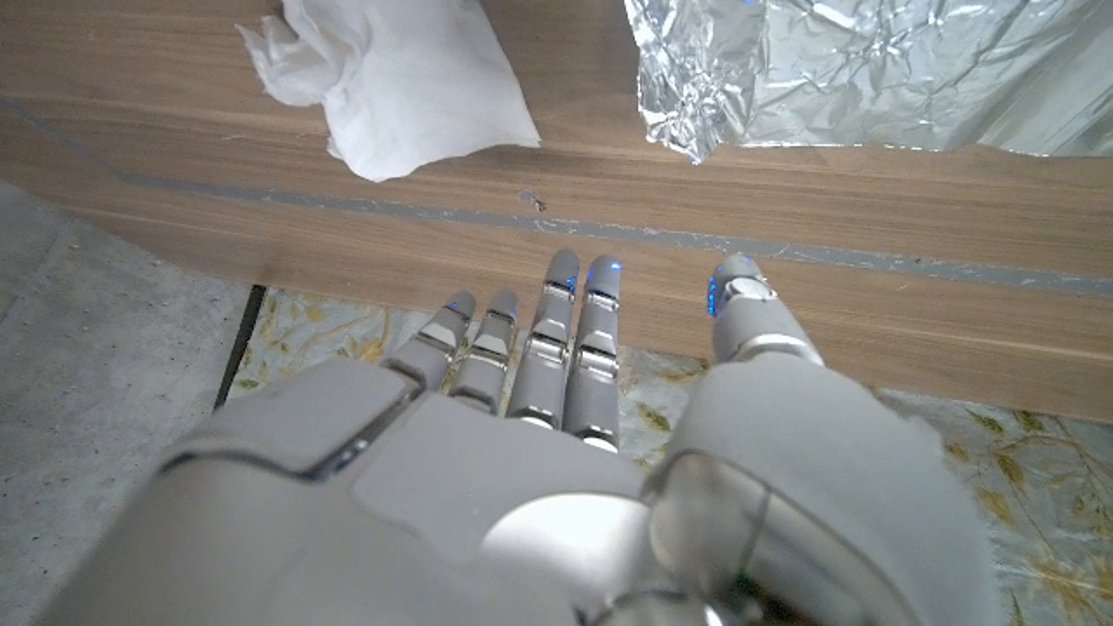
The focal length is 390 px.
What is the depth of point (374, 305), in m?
0.589
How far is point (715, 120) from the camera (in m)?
0.192
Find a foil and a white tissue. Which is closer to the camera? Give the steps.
Foil: at (933, 75), depth ≈ 15.4 cm
White tissue: at (400, 61), depth ≈ 18.7 cm
Depths: 15.4 < 18.7
Closer to the camera: foil
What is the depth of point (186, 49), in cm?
21.8
